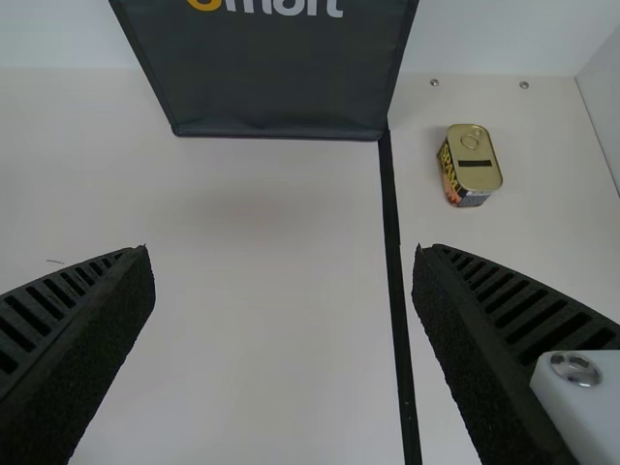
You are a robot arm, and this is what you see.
[request] please estimate depth for the black strip at pixel column 393, row 242
In cm, please. Leave out the unit.
[reply] 46.8
[request] please estimate depth for the small gold-lidded rectangular tin at pixel column 472, row 159
In cm, please. Leave out the unit.
[reply] 46.8
[request] please estimate depth for point column 484, row 33
In cm, please. Leave out the unit.
[reply] 52.7
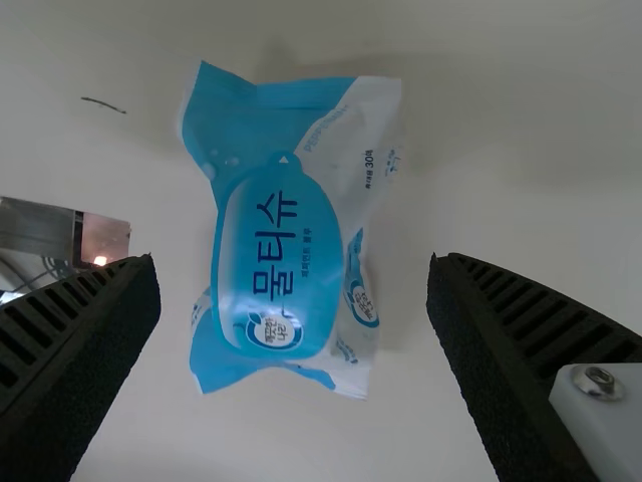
[request] please estimate depth for point column 107, row 217
In cm, please. Leave out the unit.
[reply] 20.2
[request] please estimate depth for the wet wipes pack at pixel column 276, row 252
In cm, please. Leave out the unit.
[reply] 12.9
[request] please estimate depth for point column 89, row 452
In cm, please. Leave out the unit.
[reply] 23.1
